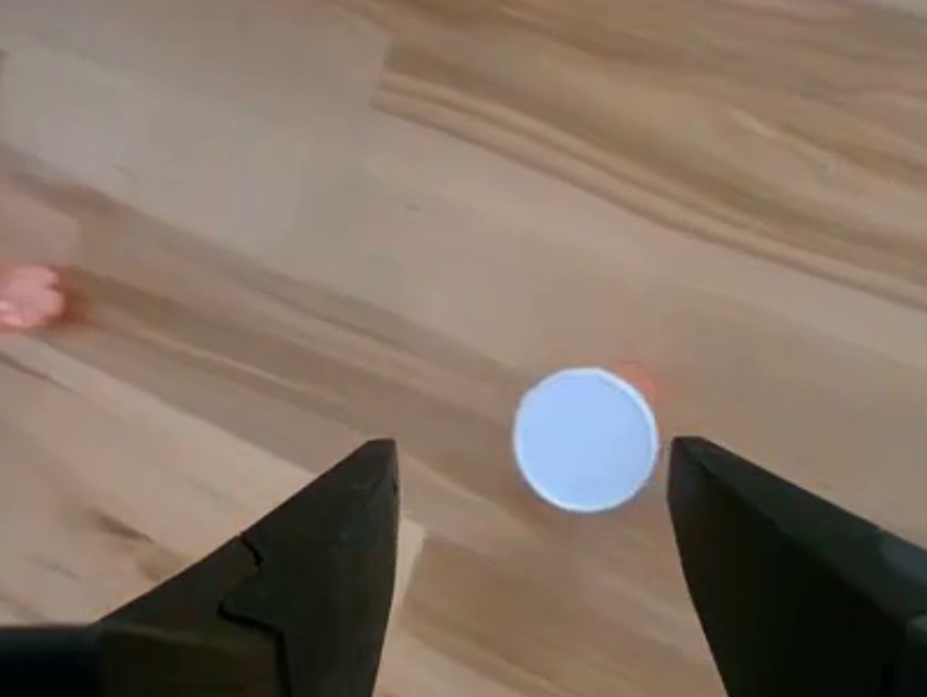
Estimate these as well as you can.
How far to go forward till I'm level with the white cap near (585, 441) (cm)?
2.6 cm

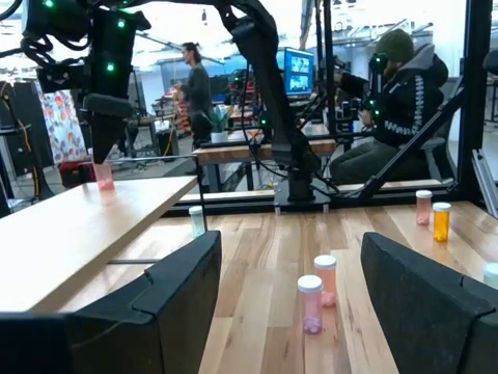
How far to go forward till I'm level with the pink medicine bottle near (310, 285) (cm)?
20.6 cm

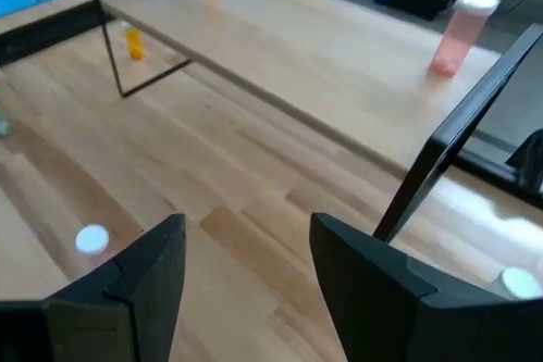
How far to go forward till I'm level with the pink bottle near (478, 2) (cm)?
19.8 cm

